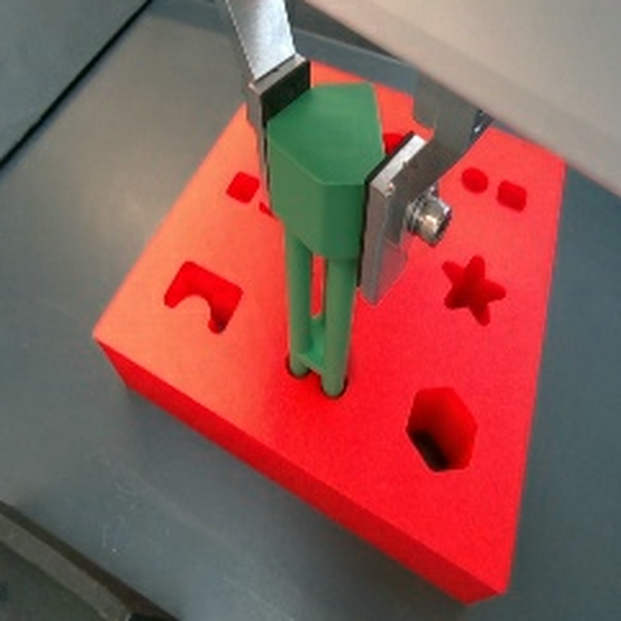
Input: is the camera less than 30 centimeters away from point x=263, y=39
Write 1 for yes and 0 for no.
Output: 1
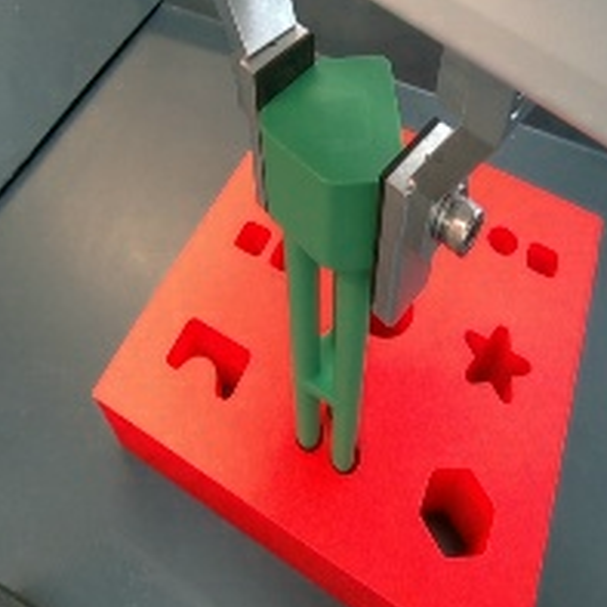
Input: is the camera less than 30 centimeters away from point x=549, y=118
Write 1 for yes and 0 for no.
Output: 0
